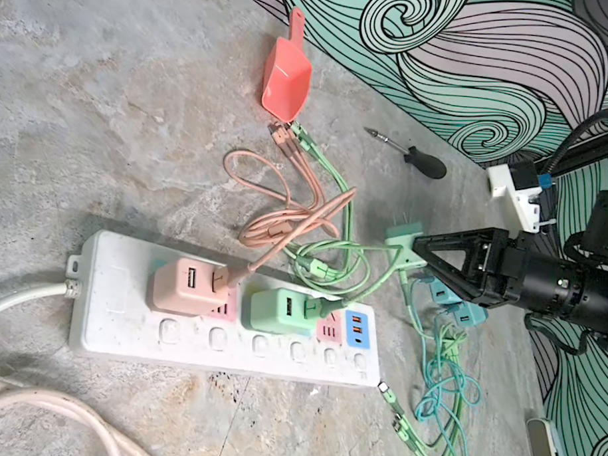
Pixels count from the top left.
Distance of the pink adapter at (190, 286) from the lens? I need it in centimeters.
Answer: It's 27.6 centimeters away.
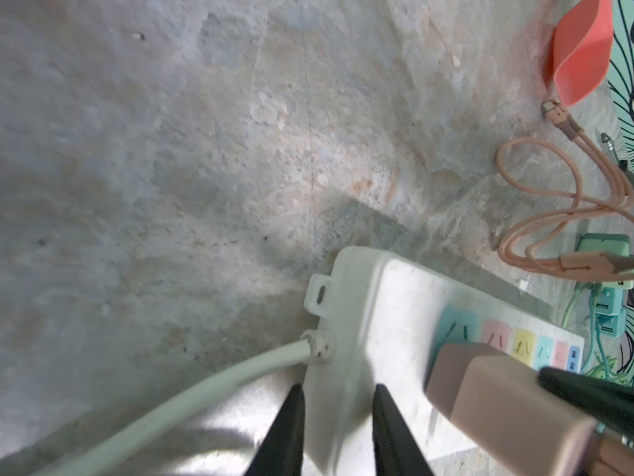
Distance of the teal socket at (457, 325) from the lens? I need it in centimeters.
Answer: It's 11.9 centimeters away.
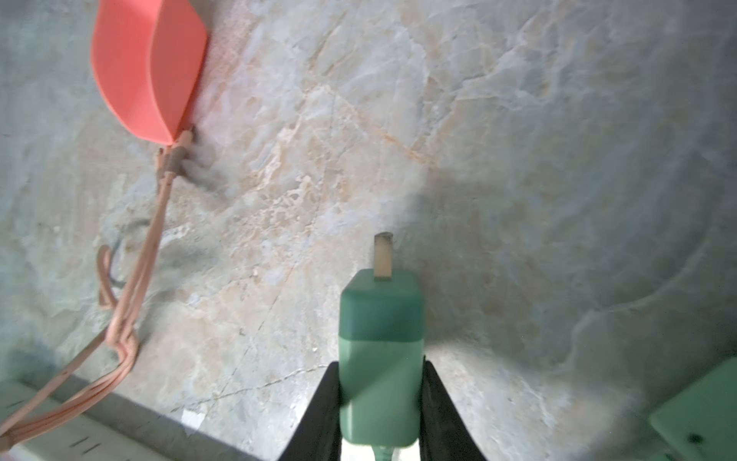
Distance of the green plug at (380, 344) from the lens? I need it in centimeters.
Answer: It's 7.3 centimeters away.
